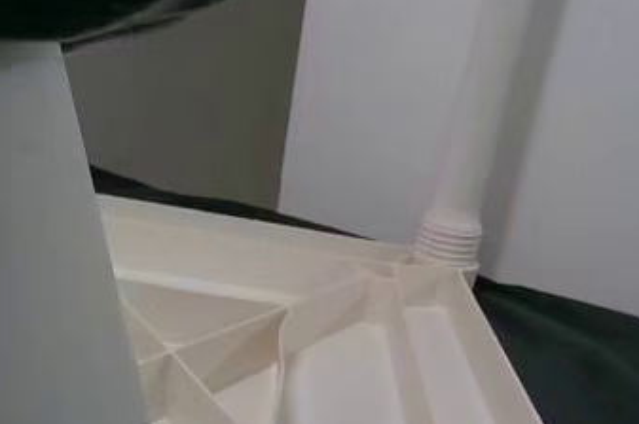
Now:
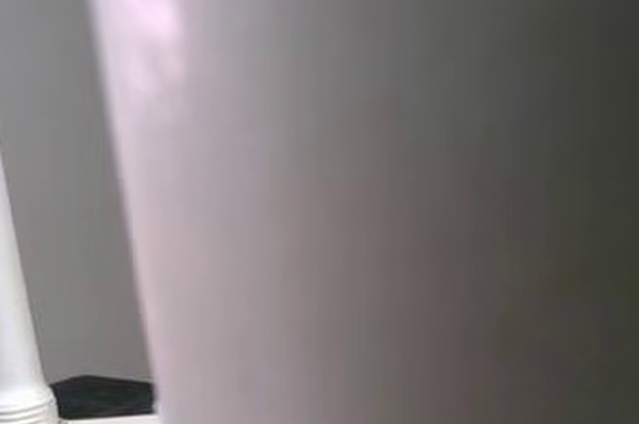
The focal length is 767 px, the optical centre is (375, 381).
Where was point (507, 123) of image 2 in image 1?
out of view
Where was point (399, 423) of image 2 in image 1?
out of view
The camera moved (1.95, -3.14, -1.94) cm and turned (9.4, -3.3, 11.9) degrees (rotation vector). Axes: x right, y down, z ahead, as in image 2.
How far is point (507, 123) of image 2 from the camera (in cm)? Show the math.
Match in image 1: out of view, so can't triangulate
Depth ≈ 4.0 cm
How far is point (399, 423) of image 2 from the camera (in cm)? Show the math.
Match in image 1: out of view, so can't triangulate
Depth ≈ 4.6 cm
